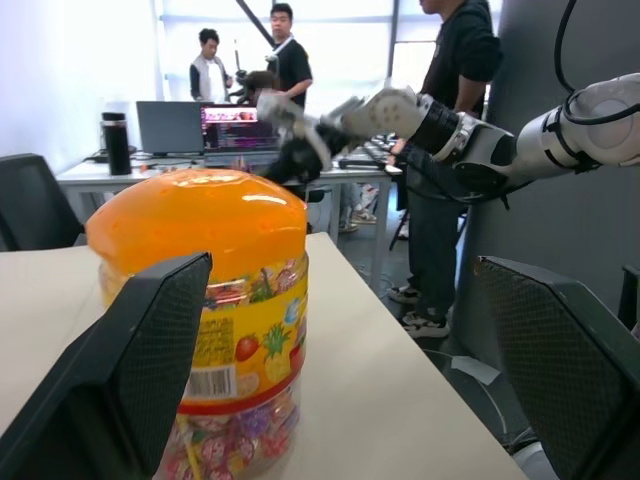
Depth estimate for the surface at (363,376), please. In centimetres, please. 38.6 cm
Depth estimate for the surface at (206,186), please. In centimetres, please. 22.4 cm
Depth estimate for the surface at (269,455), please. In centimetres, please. 27.6 cm
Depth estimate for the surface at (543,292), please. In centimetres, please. 7.6 cm
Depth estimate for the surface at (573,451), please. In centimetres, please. 6.7 cm
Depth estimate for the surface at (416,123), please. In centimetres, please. 43.6 cm
